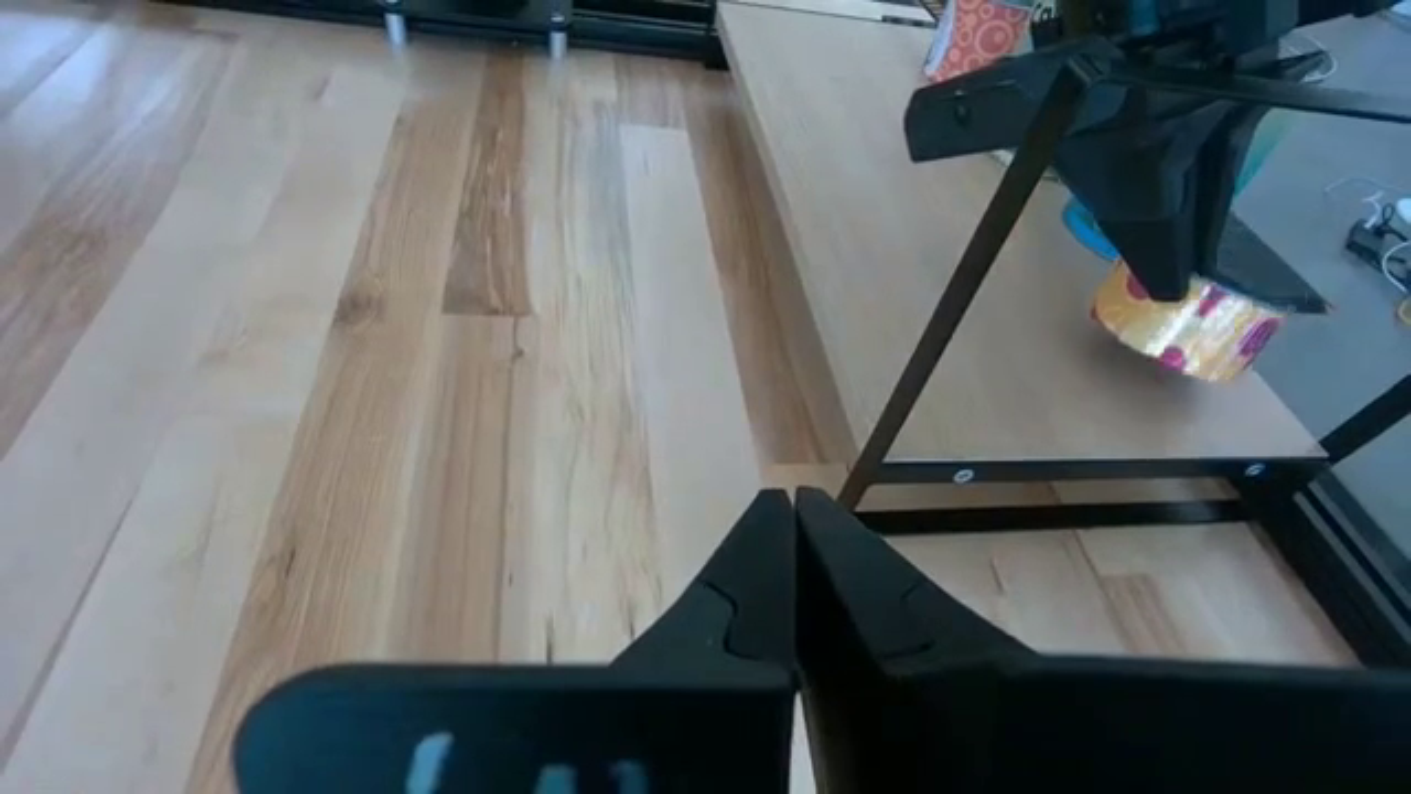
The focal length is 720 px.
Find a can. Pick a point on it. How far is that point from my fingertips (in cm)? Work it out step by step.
Where the fingertips would meet: at (781, 522), depth ≈ 10.9 cm
Can: at (1185, 327), depth ≈ 27.8 cm
Forward = object depth - fingertip depth = 27.8 - 10.9 = 16.9 cm
Right of the fingertips ≈ 17.6 cm
Down from the fingertips ≈ -4.7 cm
Total distance = sqrt(forward^2 + right^2 + down^2) = sqrt(16.9^2 + 17.6^2 + (-4.7)^2) = 24.8 cm
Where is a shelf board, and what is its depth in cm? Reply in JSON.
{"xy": [995, 331], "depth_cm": 30.3}
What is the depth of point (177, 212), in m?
0.333
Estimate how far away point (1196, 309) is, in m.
0.276
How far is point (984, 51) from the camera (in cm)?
44.5
